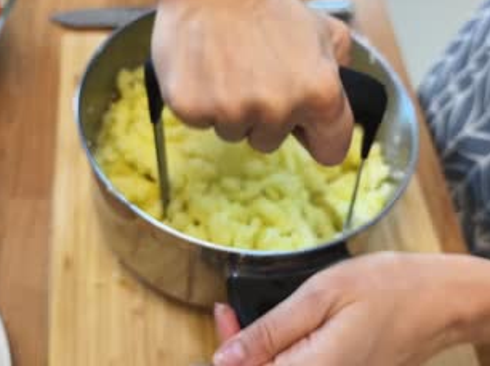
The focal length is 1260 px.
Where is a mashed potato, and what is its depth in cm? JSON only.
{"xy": [232, 181], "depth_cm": 71.4}
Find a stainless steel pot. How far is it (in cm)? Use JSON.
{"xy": [210, 259], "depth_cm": 63.1}
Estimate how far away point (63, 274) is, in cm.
71.8
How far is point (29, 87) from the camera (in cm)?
80.8
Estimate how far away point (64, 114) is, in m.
0.784
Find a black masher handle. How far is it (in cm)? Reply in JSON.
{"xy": [353, 85], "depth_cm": 64.4}
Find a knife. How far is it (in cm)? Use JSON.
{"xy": [135, 11], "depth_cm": 82.5}
